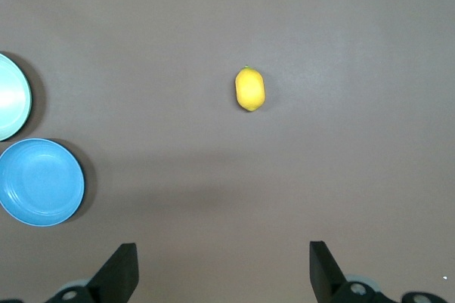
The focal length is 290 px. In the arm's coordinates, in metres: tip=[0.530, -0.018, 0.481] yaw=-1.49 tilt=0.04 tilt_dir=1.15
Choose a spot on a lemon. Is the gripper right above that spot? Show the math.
Lemon: at (249, 81)
Going straight down, the gripper lands at: (244, 145)
Offset right in the picture ≈ 0.013 m
Offset up in the picture ≈ 0.131 m
Picture right, in the arm's axes = (cos(yaw), sin(yaw)) = (cos(-1.49), sin(-1.49)) = (0.081, -0.997)
Picture up, in the arm's axes = (-sin(yaw), cos(yaw)) = (0.997, 0.081)
Move = offset right × picture right + offset up × picture up = 0.013 × (0.081, -0.997) + 0.131 × (0.997, 0.081) = (0.132, -0.002) m
Target = tip + move = (0.530, -0.018) + (0.132, -0.002) = (0.662, -0.020) m
Length of the move = √(0.132² + (-0.002)²) = 0.132 m
Lined up (within 0.02 m)? 0.132 ≥ 0.02, so no
